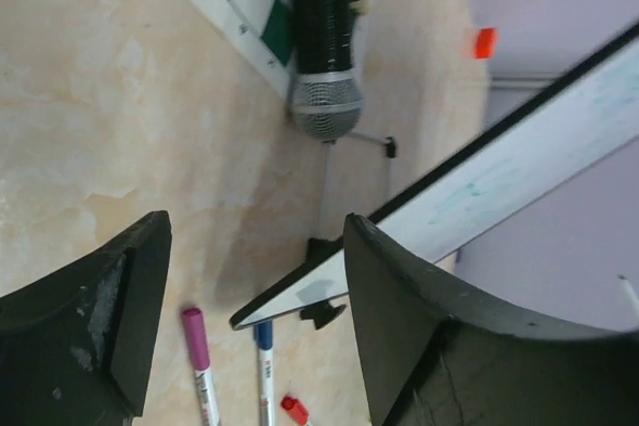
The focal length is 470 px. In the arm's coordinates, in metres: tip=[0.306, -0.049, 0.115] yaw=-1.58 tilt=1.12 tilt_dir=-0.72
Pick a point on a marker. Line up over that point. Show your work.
Marker: pixel (193, 320)
Spot straight below the gripper: (73, 191)
Offset right in the image ~ 0.071 m
Offset up in the image ~ -0.085 m
Image right, in the arm's axes = (cos(yaw), sin(yaw)) = (cos(-1.58), sin(-1.58)) = (-0.009, -1.000)
Image up, in the arm's axes = (-sin(yaw), cos(yaw)) = (1.000, -0.009)
Move = offset right * image right + offset up * image up = 0.071 * (-0.009, -1.000) + (-0.085) * (1.000, -0.009) = (-0.086, -0.070) m
Goal = tip + move = (0.306, -0.049) + (-0.086, -0.070) = (0.220, -0.119) m
Length of the move = sqrt((-0.086)**2 + (-0.070)**2) = 0.111 m
Lined up already (within 0.02 m)? 0.111 >= 0.02, so no
